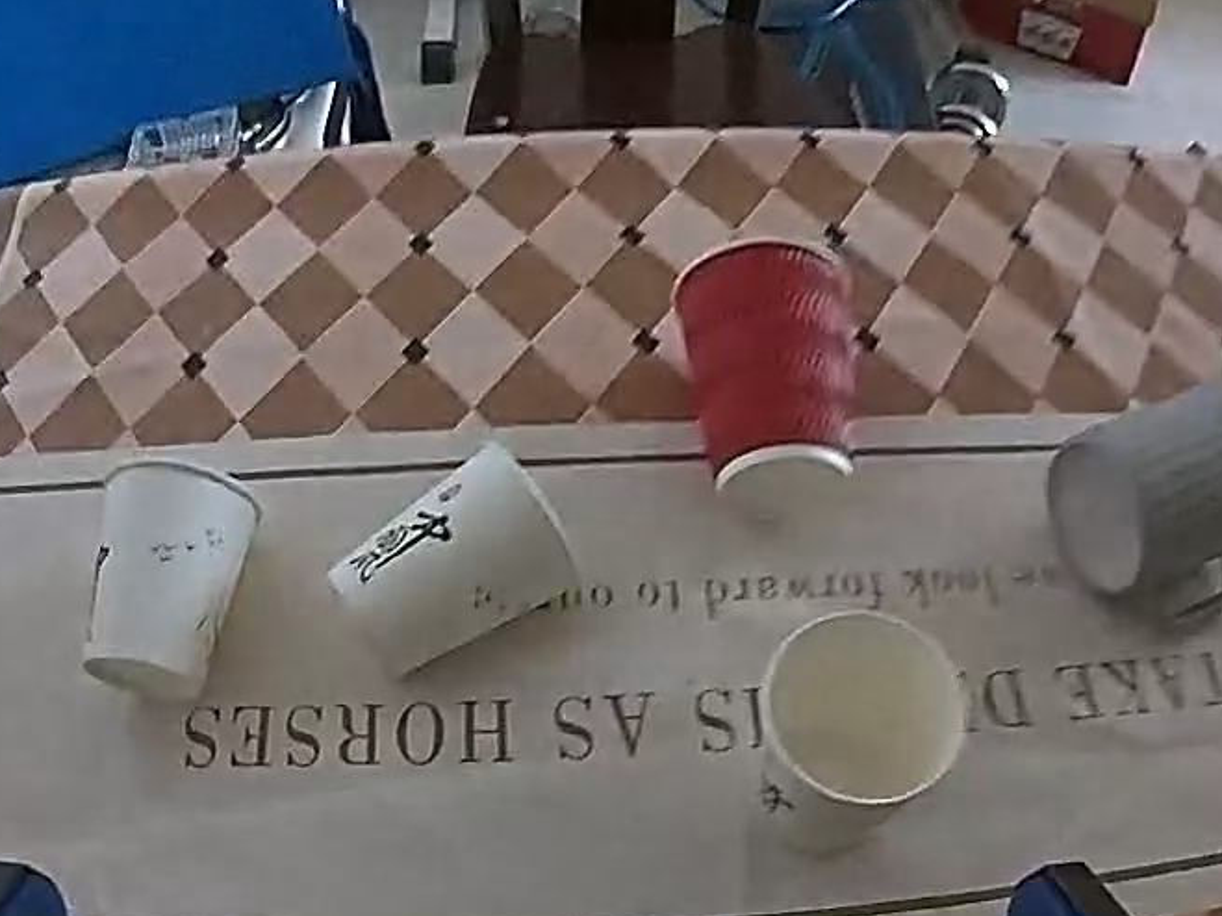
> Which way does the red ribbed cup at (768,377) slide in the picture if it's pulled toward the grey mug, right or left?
right
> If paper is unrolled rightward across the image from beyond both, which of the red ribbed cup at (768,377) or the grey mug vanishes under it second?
the grey mug
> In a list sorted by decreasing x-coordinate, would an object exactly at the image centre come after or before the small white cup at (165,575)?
before
